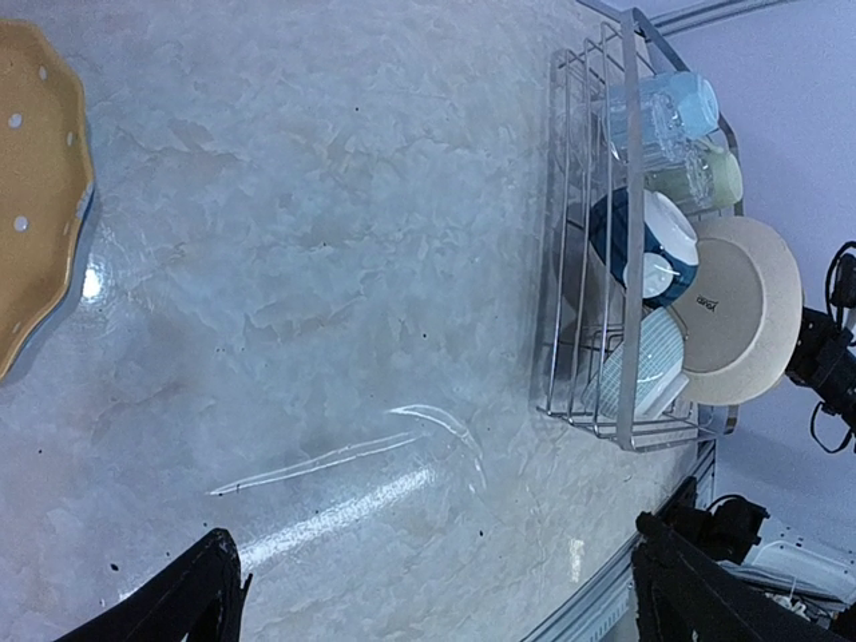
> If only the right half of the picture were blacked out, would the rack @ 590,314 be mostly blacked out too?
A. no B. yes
B
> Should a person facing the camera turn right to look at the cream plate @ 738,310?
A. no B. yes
A
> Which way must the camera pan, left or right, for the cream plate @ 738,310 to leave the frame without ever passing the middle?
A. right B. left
B
